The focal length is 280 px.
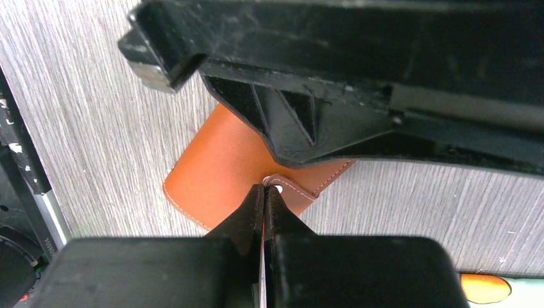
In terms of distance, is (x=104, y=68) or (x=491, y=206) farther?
(x=491, y=206)

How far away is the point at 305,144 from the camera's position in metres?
0.109

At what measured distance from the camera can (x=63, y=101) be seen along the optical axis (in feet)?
0.555

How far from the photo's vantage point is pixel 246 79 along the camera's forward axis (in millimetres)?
64

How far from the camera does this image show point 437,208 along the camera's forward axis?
0.182 meters

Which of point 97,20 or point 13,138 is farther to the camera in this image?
point 13,138

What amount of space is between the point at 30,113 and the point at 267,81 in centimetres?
19.0

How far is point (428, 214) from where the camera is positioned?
0.185 m

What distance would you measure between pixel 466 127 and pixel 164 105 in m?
0.158

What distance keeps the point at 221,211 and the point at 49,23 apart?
13.9cm

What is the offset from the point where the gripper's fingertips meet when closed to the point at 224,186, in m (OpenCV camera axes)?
(-0.022, -0.002, 0.009)

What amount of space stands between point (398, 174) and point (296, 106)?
0.121 metres

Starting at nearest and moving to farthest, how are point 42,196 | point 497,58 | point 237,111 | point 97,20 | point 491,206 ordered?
point 497,58 < point 237,111 < point 97,20 < point 491,206 < point 42,196

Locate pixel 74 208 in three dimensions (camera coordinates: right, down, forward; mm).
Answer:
(-148, 39, 210)

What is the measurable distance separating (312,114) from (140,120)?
0.124 metres

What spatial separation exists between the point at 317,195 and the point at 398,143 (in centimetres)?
8.3

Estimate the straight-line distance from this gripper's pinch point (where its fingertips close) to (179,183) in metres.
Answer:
0.051

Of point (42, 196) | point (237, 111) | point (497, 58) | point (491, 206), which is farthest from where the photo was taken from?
point (42, 196)

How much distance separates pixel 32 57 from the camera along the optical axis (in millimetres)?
158

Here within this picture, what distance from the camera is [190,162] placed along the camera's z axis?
0.156 metres

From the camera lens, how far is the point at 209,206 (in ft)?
0.540

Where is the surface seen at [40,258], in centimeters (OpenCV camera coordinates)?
(-18.1, 8.0, 21.8)

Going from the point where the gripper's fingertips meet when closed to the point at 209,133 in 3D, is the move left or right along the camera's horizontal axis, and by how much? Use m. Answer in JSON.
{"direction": "left", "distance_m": 0.029}

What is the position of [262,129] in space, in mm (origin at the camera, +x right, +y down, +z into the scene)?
(-3, -11, 112)

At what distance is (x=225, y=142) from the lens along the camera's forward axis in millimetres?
148

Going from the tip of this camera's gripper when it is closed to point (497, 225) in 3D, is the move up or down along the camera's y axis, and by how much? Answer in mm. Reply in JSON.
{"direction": "down", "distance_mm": 28}

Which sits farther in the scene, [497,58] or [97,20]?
[97,20]
